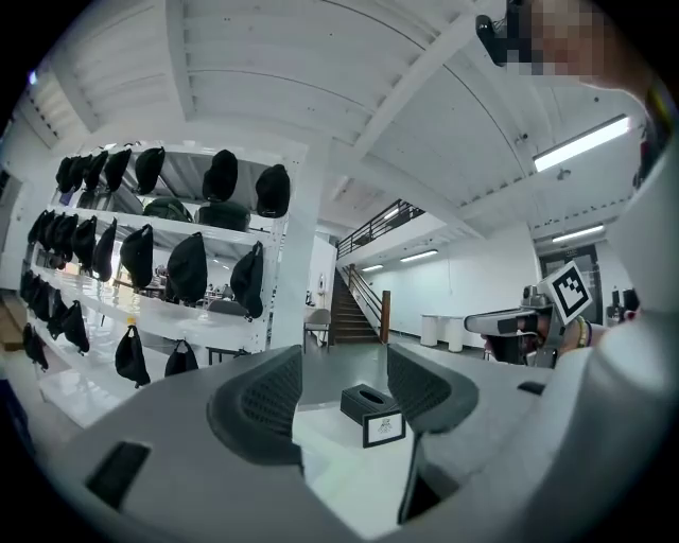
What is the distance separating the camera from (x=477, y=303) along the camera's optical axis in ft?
8.954

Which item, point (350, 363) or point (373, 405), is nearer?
point (373, 405)

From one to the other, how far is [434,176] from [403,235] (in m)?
1.790

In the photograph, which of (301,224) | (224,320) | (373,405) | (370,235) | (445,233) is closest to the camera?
(373,405)

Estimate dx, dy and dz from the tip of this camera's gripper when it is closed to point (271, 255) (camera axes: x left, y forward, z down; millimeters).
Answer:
(293, 508, -111)

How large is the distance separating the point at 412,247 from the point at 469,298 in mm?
1977

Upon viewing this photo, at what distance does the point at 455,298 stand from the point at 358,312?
2459mm

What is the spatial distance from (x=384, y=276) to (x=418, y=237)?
2.374 meters

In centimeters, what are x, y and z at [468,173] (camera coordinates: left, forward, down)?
(-162.7, 154.7, -123.0)

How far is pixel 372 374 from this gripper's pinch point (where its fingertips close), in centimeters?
225.7

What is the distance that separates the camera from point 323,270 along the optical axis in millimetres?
3467

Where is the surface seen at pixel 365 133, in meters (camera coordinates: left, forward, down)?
(-0.237, 1.283, -1.337)

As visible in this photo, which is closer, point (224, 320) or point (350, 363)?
point (224, 320)

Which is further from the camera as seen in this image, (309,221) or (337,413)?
(309,221)

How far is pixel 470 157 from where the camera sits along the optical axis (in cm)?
131.2

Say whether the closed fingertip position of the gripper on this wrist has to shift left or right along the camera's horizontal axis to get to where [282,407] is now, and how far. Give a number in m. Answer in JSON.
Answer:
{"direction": "left", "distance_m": 0.040}

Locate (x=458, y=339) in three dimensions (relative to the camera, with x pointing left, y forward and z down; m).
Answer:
(-2.404, 2.690, 1.452)

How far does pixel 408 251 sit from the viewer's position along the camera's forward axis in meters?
4.401

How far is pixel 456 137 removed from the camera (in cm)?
113.7

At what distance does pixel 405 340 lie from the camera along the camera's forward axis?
3659 mm

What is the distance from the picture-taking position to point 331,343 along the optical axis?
114.95 inches

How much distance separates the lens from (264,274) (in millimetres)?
593

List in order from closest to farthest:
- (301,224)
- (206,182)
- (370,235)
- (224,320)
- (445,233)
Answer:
(206,182) < (224,320) < (301,224) < (445,233) < (370,235)

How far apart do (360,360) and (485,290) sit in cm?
289.3

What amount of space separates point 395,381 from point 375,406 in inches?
21.88

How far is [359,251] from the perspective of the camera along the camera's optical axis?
5084mm

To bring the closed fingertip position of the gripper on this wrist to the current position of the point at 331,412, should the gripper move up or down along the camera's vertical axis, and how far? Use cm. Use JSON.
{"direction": "down", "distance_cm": 52.2}
